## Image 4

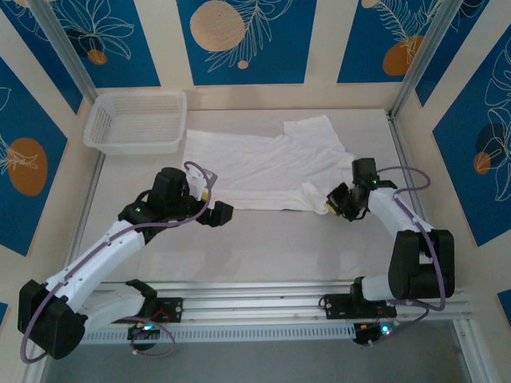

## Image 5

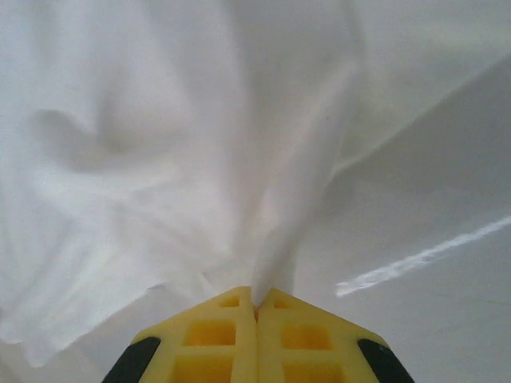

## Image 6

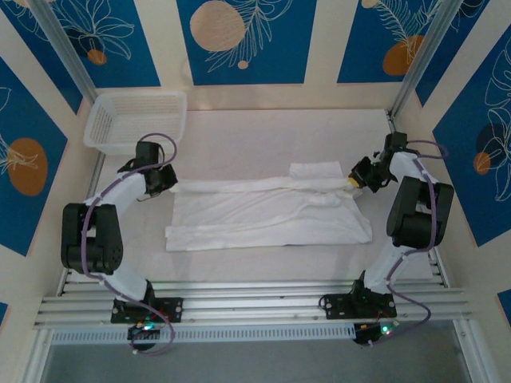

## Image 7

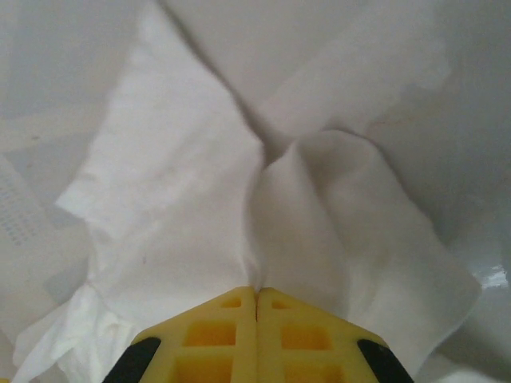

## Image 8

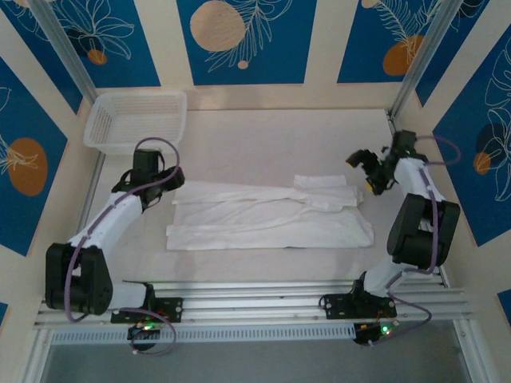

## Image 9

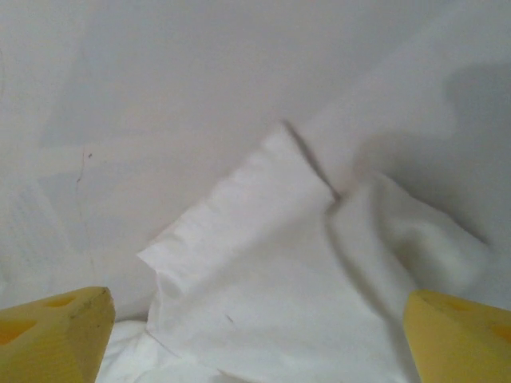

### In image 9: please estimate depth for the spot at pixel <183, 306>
Approx. 9.8 inches

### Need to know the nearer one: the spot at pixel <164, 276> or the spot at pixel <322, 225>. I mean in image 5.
The spot at pixel <322, 225>

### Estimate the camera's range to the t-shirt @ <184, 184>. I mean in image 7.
Approx. 6.9 inches

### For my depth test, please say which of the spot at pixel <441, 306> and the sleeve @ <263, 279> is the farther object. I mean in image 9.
The sleeve @ <263, 279>

